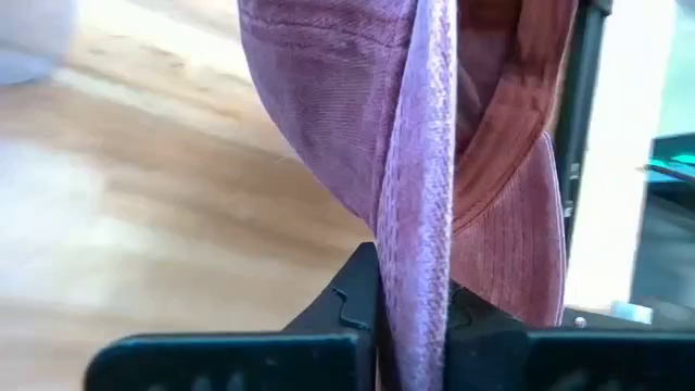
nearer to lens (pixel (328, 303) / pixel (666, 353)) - pixel (666, 353)
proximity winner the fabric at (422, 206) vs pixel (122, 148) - the fabric at (422, 206)
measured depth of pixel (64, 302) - 18.8 centimeters
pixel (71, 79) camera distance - 19.2 centimeters
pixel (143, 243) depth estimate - 20.2 centimeters
